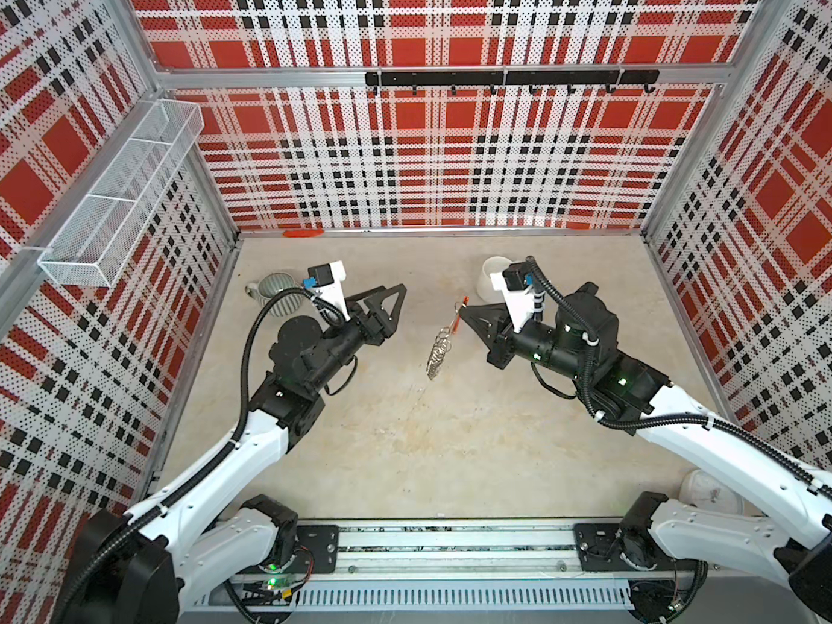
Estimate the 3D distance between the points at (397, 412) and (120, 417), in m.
0.52
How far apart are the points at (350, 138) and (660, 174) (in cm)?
79.7
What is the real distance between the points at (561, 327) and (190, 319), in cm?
90.5
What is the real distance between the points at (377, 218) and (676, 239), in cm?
81.8
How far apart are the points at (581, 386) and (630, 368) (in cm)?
6.5
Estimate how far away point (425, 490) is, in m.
0.82
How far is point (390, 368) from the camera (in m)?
0.97
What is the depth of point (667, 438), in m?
0.51
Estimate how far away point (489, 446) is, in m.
0.87
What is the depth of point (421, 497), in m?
0.81
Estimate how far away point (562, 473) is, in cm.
83.5
